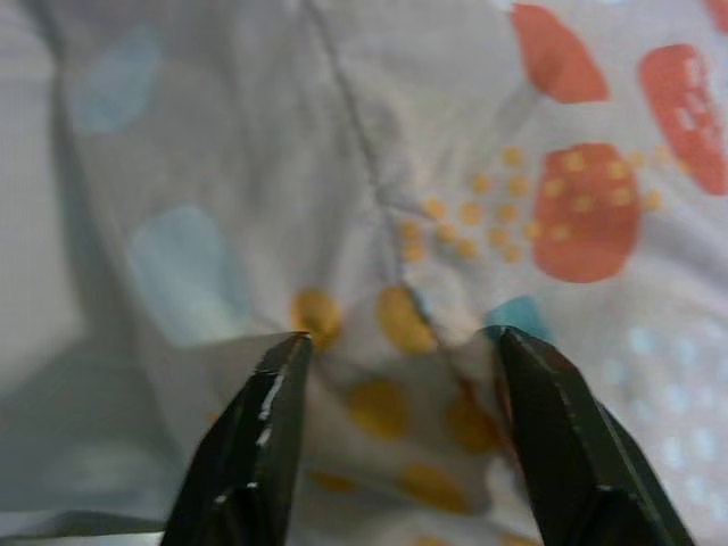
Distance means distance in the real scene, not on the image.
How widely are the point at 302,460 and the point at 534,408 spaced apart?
55 millimetres

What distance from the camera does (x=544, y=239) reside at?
11.2cm

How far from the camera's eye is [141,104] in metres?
0.116

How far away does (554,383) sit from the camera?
0.086m

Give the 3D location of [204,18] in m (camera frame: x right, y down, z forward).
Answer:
(-0.037, -0.059, 0.106)

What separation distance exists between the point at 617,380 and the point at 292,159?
0.314 ft

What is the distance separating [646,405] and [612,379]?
1.2 cm

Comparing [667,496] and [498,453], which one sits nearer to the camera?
[667,496]

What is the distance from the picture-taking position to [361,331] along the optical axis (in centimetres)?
10.8

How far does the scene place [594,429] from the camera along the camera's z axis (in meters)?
0.077

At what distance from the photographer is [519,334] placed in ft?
0.345

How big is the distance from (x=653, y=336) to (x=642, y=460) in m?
0.054

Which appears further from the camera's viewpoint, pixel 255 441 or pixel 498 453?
pixel 498 453

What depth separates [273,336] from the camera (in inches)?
4.42

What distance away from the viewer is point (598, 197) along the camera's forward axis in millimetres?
113

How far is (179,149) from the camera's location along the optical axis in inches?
4.46

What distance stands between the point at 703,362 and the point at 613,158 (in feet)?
0.192

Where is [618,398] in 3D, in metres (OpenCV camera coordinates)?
(0.063, 0.031, 0.115)

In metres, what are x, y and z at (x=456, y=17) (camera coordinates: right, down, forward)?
(0.021, -0.058, 0.104)

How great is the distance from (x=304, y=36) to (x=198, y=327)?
2.82 inches
